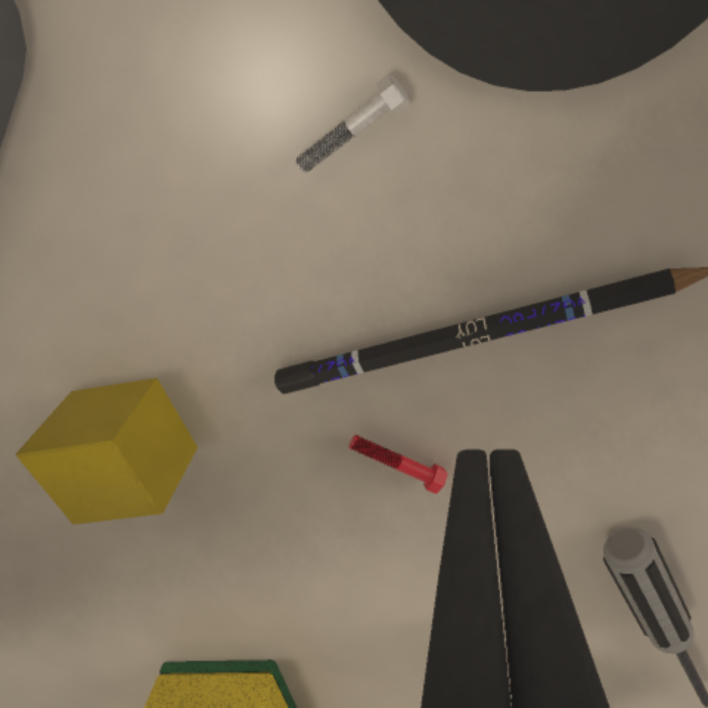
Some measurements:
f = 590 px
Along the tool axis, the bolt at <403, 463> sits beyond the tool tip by 5.9 cm.
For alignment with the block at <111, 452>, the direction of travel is left.
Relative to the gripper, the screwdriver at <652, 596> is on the right.
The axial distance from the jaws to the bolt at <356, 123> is 5.9 cm.
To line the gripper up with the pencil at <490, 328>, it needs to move 0.5 cm to the right.
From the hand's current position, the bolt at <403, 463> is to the left.
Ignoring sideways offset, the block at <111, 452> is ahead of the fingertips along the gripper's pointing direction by 3.4 cm.
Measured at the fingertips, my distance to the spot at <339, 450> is 10.1 cm.
